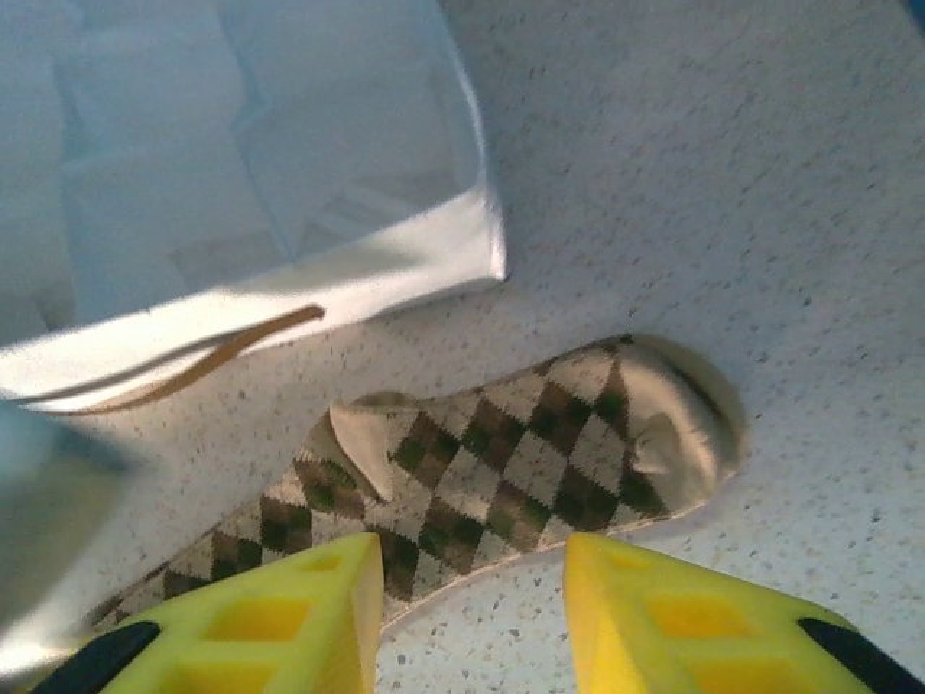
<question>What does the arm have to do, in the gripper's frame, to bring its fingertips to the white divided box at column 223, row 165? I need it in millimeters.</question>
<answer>105 mm left, 38 mm up, 181 mm forward</answer>
